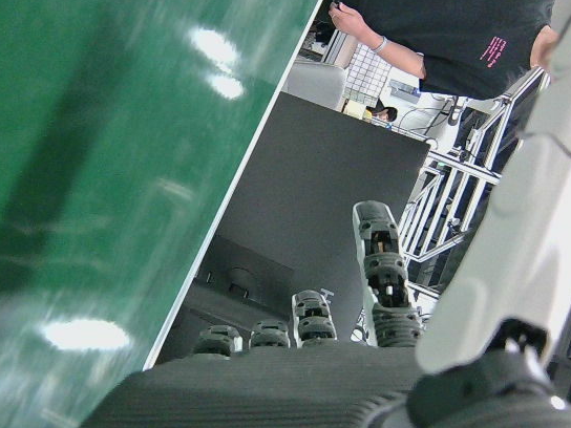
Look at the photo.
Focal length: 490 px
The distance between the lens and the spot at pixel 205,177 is 239 millimetres.
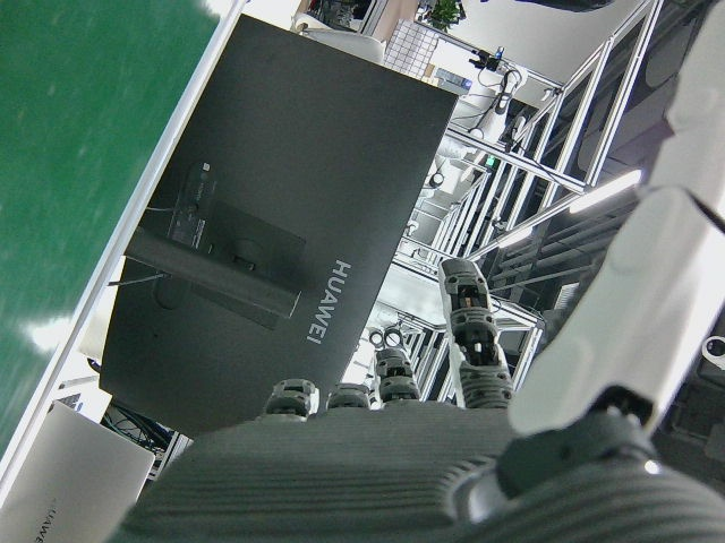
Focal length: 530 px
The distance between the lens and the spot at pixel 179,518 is 76 millimetres.
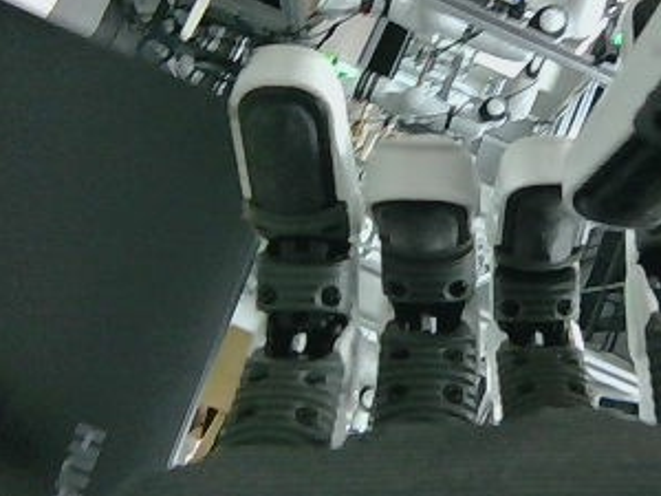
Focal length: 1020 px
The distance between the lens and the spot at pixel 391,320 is 204 millimetres.
